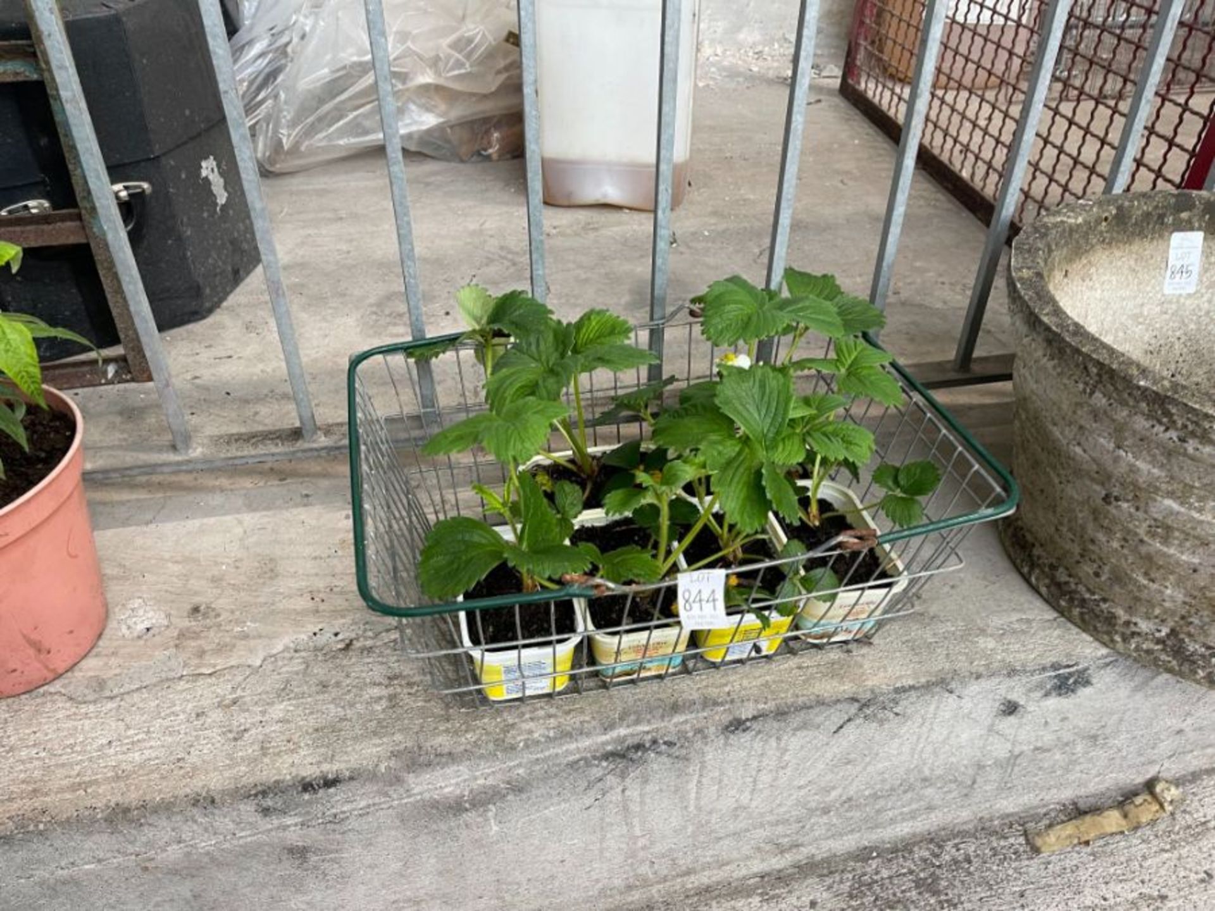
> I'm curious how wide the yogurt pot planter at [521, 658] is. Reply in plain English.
I'd estimate 2.8 inches.
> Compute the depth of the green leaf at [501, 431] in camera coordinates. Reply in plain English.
It's roughly 31.0 inches from the lens.
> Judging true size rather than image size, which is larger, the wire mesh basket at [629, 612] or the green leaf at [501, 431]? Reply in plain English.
The wire mesh basket.
